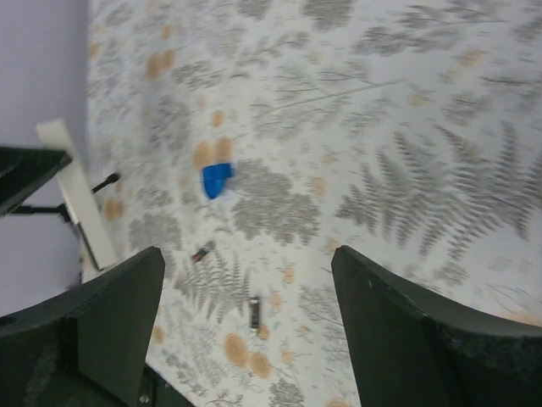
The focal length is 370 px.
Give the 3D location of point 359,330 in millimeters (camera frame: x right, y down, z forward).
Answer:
(27, 40, 115)

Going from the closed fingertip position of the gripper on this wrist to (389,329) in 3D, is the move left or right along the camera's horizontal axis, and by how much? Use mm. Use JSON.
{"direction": "right", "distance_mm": 39}

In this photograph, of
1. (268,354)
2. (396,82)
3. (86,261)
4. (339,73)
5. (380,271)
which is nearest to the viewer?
(380,271)

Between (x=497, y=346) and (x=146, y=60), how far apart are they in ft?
1.937

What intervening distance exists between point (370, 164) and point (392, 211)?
1.72 inches

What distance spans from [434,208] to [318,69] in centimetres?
16.3

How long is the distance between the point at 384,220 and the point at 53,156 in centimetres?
30.3

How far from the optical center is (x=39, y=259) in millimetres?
770

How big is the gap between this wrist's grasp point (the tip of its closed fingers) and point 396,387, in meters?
0.077

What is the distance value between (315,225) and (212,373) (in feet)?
0.836

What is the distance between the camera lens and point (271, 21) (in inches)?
14.98

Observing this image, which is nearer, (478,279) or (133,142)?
(478,279)

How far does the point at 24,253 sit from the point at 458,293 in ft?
2.674

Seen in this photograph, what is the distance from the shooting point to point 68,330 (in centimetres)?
7.0

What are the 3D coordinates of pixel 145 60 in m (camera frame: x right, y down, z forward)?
(-0.192, -0.218, 0.548)

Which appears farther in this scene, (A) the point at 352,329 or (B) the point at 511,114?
(B) the point at 511,114

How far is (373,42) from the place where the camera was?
309mm

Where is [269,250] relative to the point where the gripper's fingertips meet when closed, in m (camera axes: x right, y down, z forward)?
(0.008, 0.030, 0.242)

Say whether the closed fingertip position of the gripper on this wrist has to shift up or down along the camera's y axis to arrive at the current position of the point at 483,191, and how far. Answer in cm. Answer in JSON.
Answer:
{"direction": "up", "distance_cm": 2.8}

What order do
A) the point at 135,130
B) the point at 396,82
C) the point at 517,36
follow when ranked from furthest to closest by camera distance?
the point at 135,130
the point at 396,82
the point at 517,36

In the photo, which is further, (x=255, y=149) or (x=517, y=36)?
(x=255, y=149)

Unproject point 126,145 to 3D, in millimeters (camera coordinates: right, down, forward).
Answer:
(-240, -96, 595)

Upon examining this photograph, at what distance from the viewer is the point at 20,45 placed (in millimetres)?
683

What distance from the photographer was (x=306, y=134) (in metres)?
0.356

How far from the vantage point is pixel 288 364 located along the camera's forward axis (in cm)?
38.0

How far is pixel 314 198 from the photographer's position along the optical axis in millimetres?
352

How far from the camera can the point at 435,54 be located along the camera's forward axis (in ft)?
0.909
